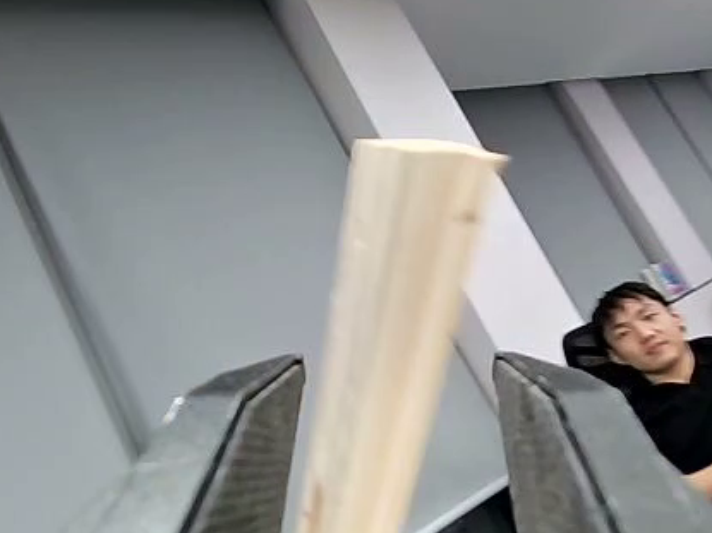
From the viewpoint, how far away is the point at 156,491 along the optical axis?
0.06 m

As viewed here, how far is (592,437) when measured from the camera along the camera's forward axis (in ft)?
0.20

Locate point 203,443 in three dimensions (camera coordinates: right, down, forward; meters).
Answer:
(-0.020, 0.023, 0.067)

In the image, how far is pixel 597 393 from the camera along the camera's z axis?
0.231ft

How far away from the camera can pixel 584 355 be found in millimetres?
1348

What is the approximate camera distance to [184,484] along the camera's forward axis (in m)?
0.06

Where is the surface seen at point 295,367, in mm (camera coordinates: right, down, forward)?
(-11, 18, 94)

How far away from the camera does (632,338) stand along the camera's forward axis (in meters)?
1.20

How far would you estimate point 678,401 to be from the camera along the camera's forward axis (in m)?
1.12

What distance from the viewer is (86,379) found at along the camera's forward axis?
4.618ft

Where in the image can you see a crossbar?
(390, 321)
